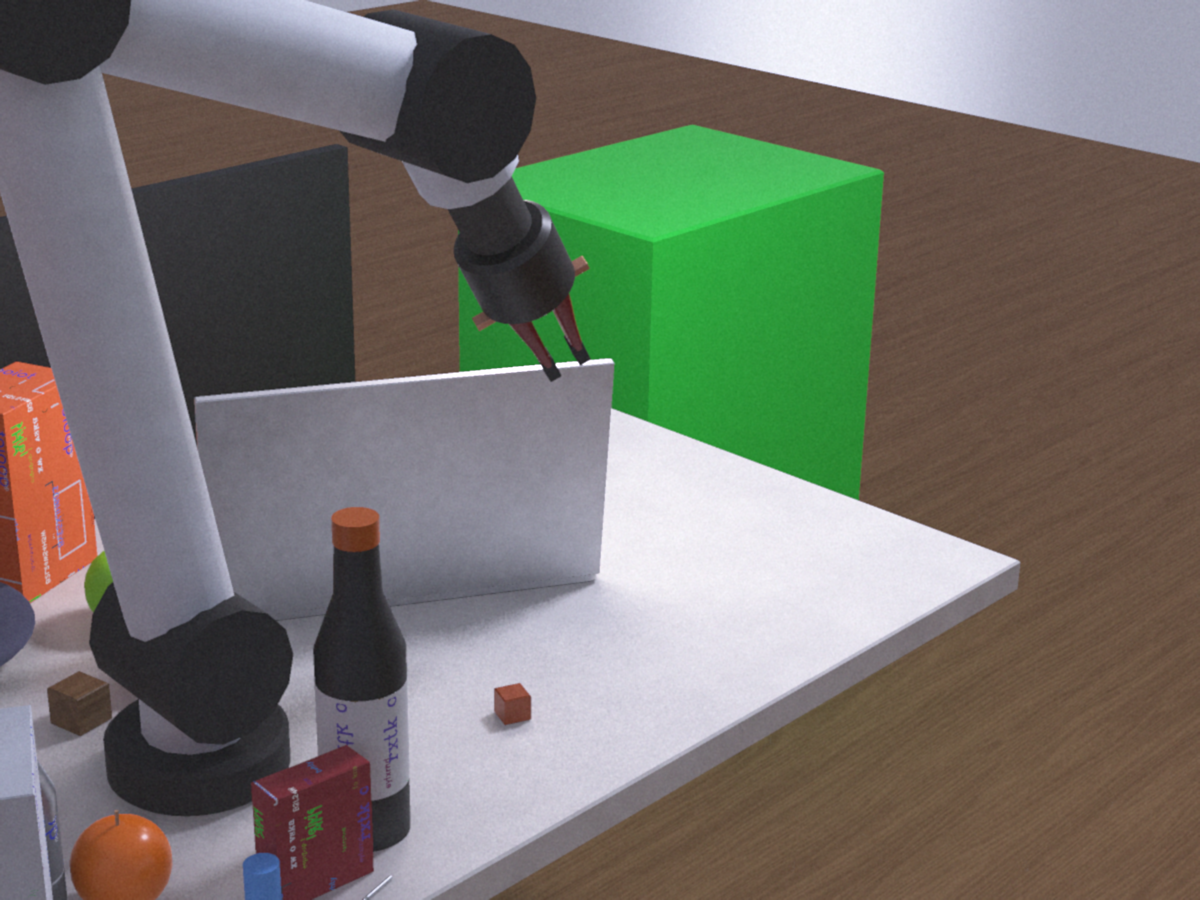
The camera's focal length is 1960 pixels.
Between the bottle at (365, 673) and the cube at (512, 703), the one lying at greater depth is the cube.
The box at (316, 822) and the spot at pixel (91, 453) are 0.9 feet apart.
The depth of the spot at pixel (739, 343) exceeds that of the spot at pixel (390, 17) by 3.9 feet.
The box at (316, 822) lies at roughly 4.0 feet from the camera.
Of the spot at pixel (91, 453) and the spot at pixel (343, 494), the one in front from the camera's view is the spot at pixel (91, 453).
Going straight from the spot at pixel (733, 880) to the cube at (512, 703) covers 3.2 feet.
By my estimate, the spot at pixel (733, 880) is 7.7 feet from the camera.
